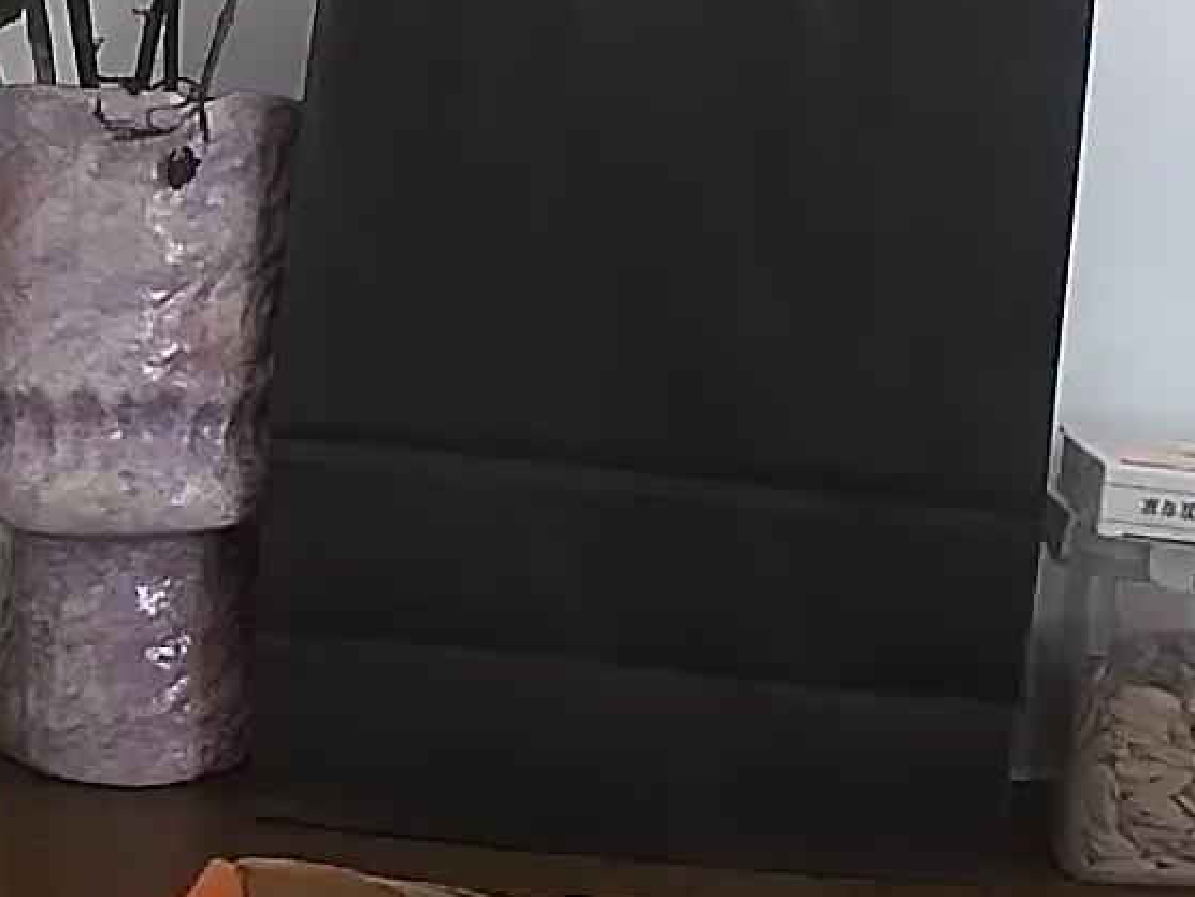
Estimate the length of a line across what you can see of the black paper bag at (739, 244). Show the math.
Physical size ≈ 24.7 cm
Edges: (292, 200), (1064, 276)
Size in the image = √((1064 − 292)² + (276 − 200)²) = 776 px
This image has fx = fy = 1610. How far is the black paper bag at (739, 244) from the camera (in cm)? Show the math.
Depth = focal length × physical size ÷ size in the image = 1610 × 24.7 ÷ 776 = 51.2 cm
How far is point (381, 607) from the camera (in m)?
0.512
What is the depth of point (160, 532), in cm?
49.9
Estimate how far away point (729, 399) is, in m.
0.503
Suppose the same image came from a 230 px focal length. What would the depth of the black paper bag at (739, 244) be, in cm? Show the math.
Depth = focal length × physical size ÷ size in the image = 230 × 24.7 ÷ 776 = 7.3 cm
